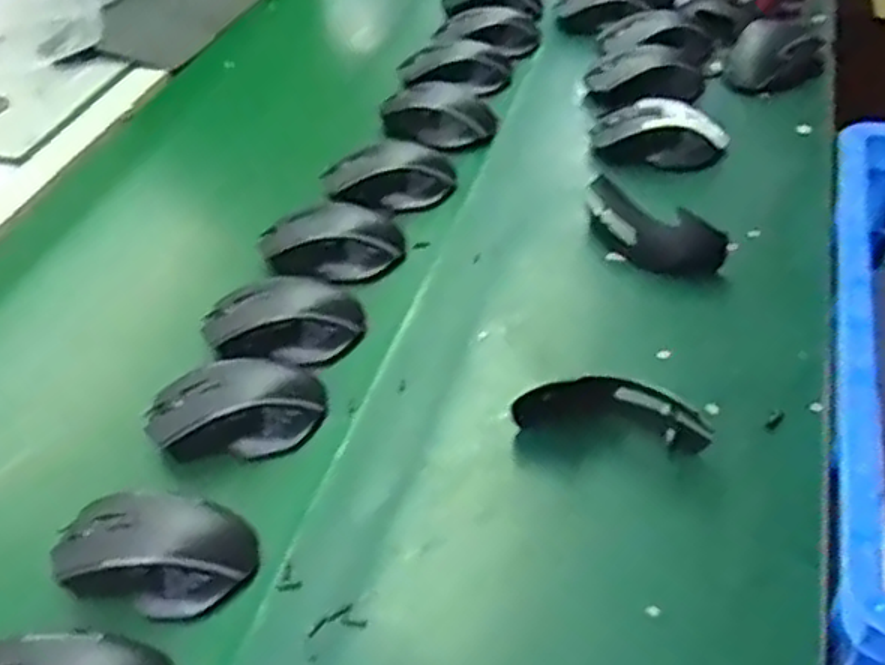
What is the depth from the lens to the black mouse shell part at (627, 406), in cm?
58.6
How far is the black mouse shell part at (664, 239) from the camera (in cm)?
72.7
